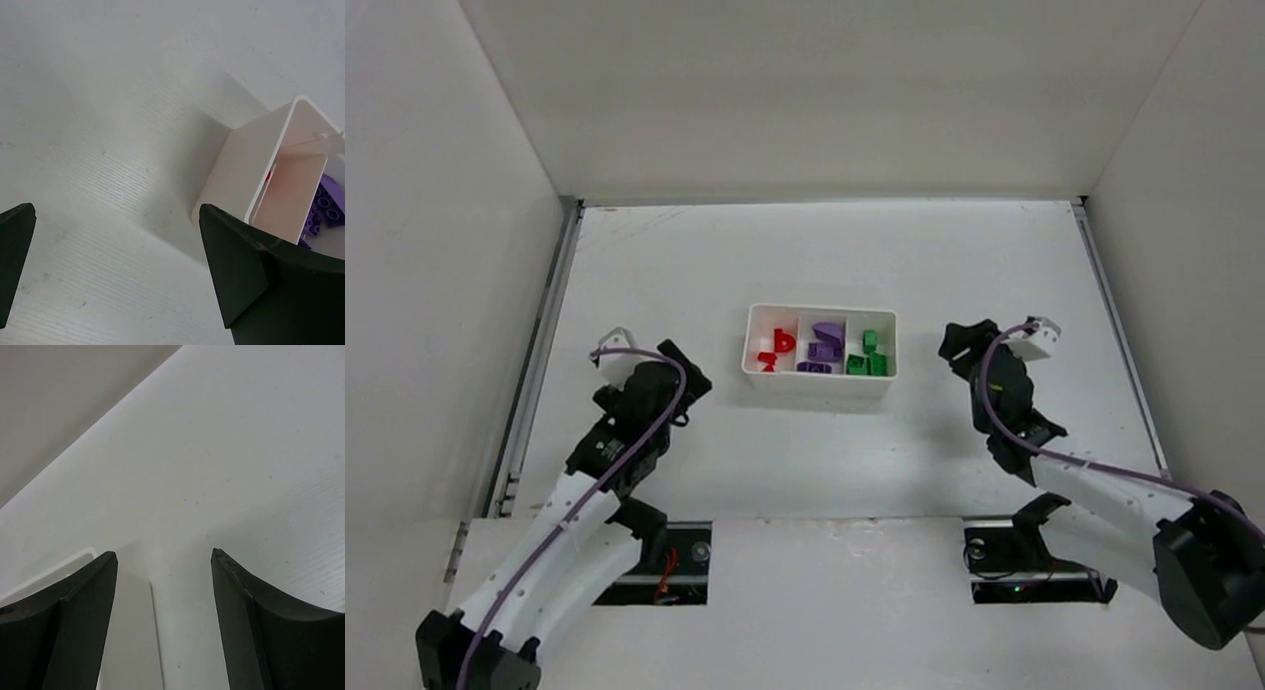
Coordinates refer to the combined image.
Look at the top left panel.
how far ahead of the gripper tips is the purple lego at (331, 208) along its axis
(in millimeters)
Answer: 92
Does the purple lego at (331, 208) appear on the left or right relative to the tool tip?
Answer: right
